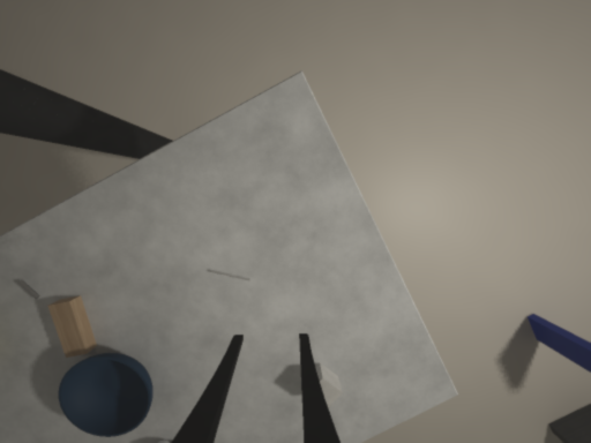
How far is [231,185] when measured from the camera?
327 millimetres

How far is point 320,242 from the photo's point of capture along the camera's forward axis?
1.122ft

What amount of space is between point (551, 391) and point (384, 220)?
1.22 metres

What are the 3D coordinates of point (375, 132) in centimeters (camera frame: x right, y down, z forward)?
(32.9, -36.7, 103.3)

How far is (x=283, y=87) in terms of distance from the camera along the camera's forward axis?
313mm

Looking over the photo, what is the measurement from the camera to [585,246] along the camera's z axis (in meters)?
1.14

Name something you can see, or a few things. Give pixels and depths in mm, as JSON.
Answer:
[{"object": "block", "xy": [329, 384], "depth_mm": 338}, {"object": "bowl", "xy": [106, 395], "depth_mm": 355}]

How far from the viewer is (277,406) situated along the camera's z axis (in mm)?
374

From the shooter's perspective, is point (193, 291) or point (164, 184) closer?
point (164, 184)

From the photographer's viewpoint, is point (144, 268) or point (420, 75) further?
point (420, 75)

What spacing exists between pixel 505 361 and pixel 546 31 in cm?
144.3

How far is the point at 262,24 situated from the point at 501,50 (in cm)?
95.5

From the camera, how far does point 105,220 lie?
1.072ft

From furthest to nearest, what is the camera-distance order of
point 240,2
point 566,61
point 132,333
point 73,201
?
point 566,61 → point 240,2 → point 132,333 → point 73,201

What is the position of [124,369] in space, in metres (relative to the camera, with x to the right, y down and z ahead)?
(-0.240, 0.207, 0.352)

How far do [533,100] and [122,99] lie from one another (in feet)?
5.44

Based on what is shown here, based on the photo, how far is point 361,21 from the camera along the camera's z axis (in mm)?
973

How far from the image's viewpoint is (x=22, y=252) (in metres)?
0.33
